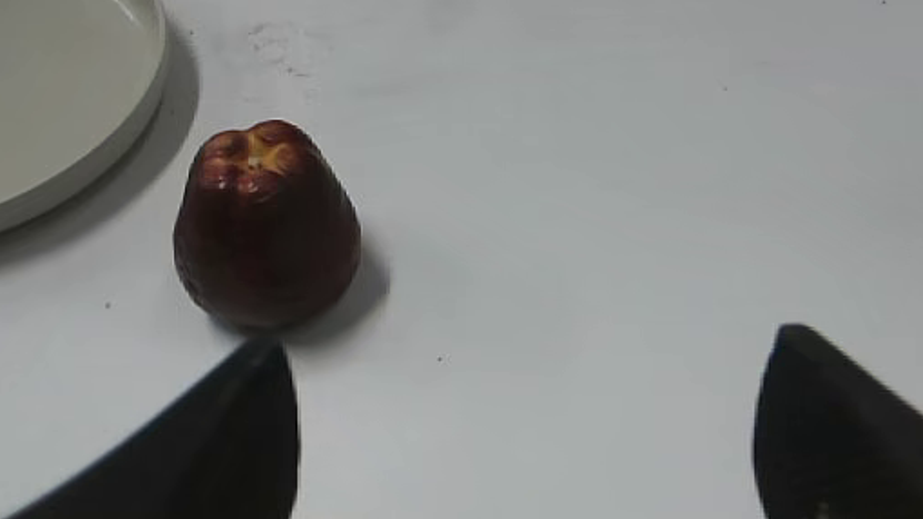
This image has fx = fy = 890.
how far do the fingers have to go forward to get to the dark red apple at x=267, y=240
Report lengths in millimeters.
201 millimeters
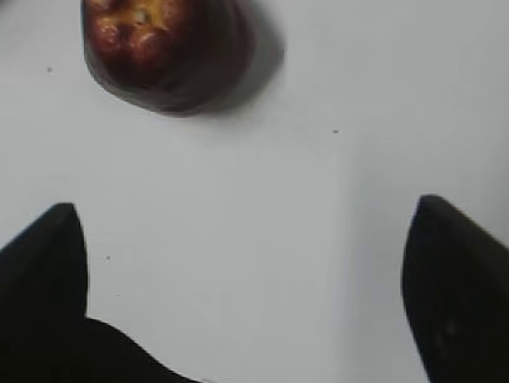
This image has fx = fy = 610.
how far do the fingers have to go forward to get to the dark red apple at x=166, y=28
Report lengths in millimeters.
127 millimeters
